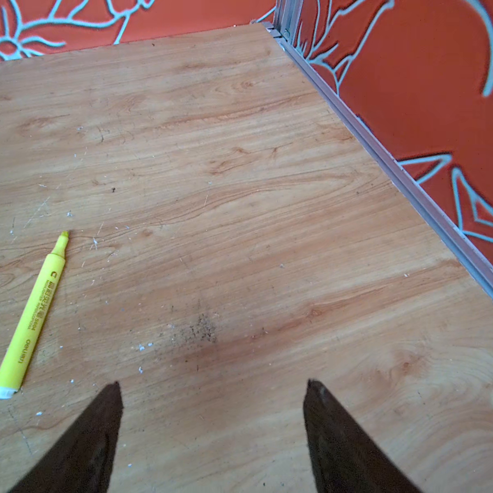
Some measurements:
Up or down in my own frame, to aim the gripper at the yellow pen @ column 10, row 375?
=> It's down.
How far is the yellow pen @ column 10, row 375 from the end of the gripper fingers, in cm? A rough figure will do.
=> 17 cm away.
